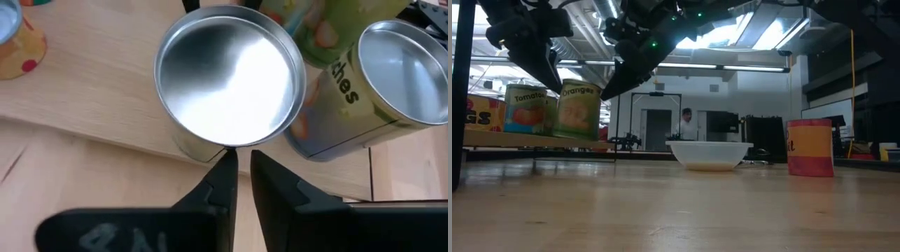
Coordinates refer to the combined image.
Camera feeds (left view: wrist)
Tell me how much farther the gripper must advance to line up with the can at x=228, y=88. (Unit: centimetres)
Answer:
Looks like 0.6 centimetres.
